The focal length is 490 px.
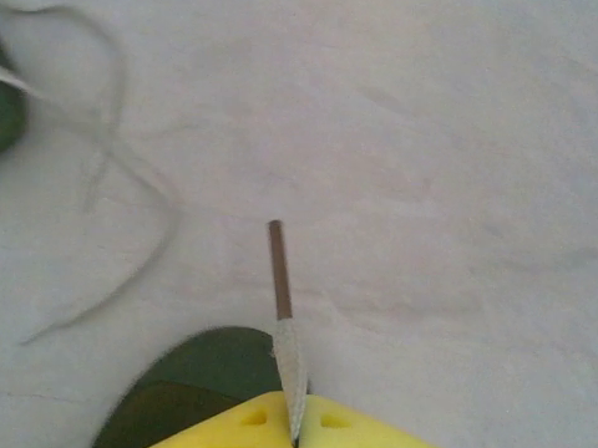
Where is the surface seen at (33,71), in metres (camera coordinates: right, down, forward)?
(-0.179, -0.103, 0.325)

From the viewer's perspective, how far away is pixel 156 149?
317 millimetres

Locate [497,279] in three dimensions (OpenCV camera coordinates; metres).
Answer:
(0.127, 0.036, 0.316)

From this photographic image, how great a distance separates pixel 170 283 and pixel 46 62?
17.8 centimetres

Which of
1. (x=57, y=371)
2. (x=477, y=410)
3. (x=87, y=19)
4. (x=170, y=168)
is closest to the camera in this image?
(x=57, y=371)

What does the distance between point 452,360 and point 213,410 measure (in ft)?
0.48

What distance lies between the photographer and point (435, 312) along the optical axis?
0.994 ft

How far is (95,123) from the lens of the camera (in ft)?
1.04

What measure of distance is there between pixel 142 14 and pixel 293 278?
0.723 feet

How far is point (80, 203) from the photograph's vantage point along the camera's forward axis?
0.980 feet

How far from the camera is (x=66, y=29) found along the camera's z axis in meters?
0.34

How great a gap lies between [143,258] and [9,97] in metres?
0.12

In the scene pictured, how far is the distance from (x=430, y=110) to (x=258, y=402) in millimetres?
309

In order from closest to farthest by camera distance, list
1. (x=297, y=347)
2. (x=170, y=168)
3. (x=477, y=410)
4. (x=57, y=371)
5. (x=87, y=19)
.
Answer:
1. (x=297, y=347)
2. (x=57, y=371)
3. (x=477, y=410)
4. (x=170, y=168)
5. (x=87, y=19)

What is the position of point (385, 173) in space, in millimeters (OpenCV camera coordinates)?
(58, -34, 332)

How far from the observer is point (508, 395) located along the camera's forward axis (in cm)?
29.1

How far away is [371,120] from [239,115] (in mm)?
92

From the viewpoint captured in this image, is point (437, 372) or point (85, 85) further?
point (85, 85)

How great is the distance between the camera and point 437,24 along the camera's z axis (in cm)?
38.2

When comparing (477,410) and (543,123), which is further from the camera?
(543,123)

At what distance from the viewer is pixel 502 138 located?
1.158ft

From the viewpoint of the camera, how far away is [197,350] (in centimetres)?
24.4

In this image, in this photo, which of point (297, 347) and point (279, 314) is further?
point (279, 314)
